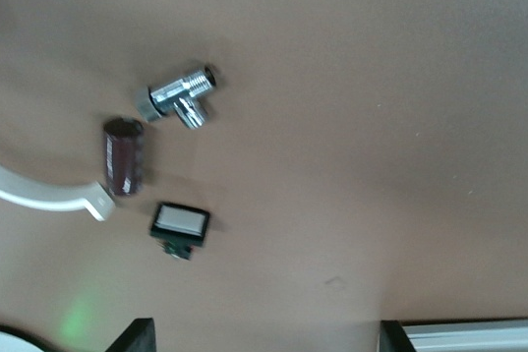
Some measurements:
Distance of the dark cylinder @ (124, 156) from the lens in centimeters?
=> 29.2
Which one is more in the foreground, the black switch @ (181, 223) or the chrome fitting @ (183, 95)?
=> chrome fitting
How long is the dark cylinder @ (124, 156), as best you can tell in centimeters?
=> 6.4
